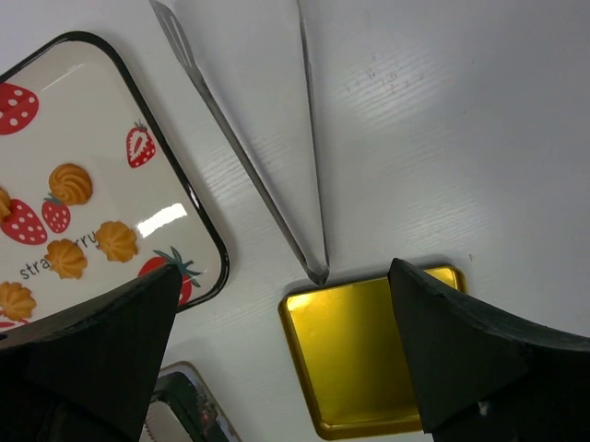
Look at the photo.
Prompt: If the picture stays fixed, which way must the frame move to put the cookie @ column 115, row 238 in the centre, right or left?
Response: left

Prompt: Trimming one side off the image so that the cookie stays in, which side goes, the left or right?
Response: right

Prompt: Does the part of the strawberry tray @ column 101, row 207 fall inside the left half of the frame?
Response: yes

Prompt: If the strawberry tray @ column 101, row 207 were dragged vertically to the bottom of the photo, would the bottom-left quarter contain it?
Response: yes

